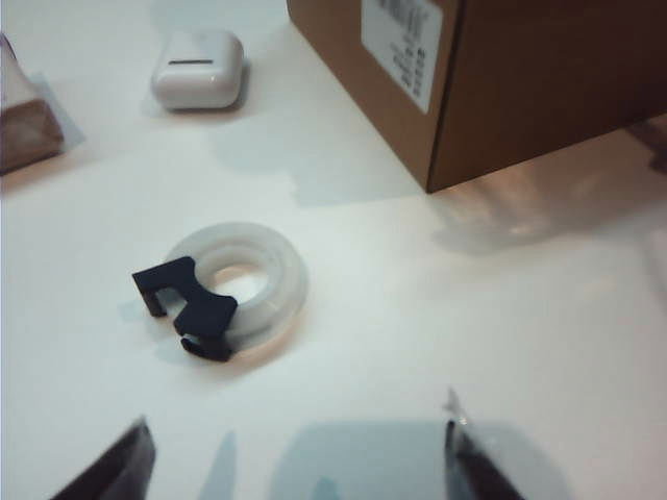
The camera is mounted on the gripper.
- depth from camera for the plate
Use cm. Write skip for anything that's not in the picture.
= skip
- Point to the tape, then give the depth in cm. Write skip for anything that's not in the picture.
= (x=251, y=284), 18.0 cm
